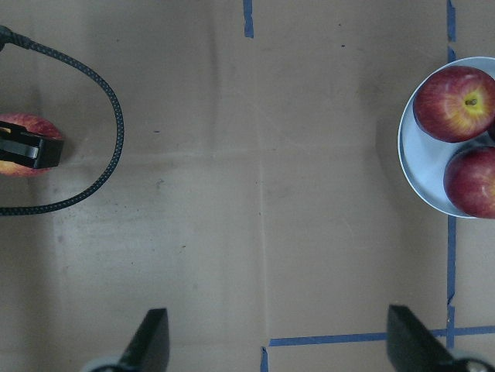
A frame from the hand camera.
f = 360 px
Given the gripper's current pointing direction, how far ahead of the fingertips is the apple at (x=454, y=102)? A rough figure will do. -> 20 cm
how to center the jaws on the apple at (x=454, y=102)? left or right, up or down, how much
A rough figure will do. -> 19 cm right, 12 cm up
